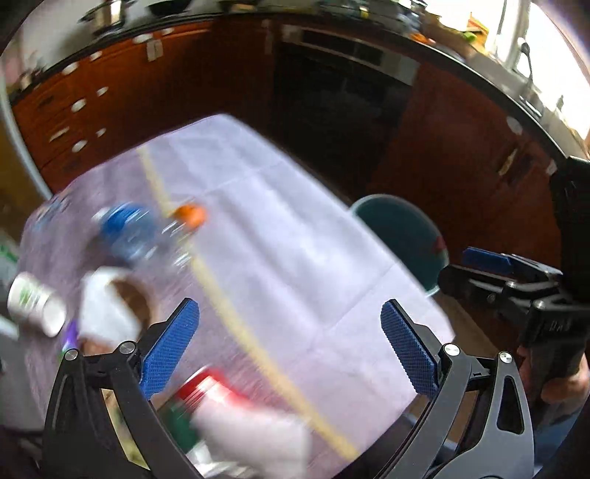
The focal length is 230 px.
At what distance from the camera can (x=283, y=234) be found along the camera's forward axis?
11.70 inches

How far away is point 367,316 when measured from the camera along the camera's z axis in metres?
0.25

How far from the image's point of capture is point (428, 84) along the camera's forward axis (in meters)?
0.42

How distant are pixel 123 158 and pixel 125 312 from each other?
335mm

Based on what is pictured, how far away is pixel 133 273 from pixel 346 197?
88.6 cm

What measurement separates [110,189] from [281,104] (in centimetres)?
87.6

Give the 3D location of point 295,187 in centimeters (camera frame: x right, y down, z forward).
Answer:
(1.1, -8.3, 35.1)

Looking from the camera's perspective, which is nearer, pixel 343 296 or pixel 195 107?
pixel 343 296

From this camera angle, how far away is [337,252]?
0.954ft

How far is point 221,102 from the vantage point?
4.115 feet

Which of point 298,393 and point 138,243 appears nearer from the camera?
point 298,393

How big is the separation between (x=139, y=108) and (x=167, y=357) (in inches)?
54.21

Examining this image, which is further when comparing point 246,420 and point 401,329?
point 246,420

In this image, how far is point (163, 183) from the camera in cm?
32.9

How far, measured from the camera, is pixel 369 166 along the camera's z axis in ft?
2.55

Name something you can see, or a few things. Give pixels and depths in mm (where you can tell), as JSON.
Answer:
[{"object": "white container", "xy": [35, 304]}, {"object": "lilac tablecloth", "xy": [295, 228], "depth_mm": 305}, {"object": "dark oven", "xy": [339, 96], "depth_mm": 685}, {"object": "clear plastic bottle", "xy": [129, 232]}, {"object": "orange cap", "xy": [192, 216], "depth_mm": 279}, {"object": "white paper cup", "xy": [111, 306], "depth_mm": 183}]

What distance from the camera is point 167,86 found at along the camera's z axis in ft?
3.02

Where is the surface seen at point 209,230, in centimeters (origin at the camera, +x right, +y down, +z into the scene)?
(-10.5, -1.2, 28.8)
